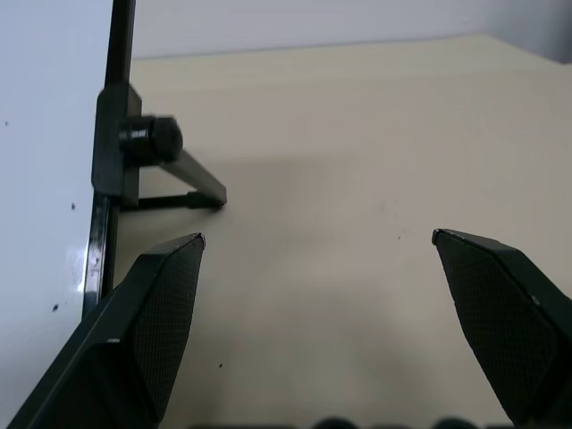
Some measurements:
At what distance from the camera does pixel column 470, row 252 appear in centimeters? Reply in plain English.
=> Estimated at 8.4 cm.
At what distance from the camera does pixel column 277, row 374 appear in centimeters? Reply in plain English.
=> Estimated at 12.8 cm.
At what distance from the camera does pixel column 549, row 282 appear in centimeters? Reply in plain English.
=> Estimated at 6.9 cm.
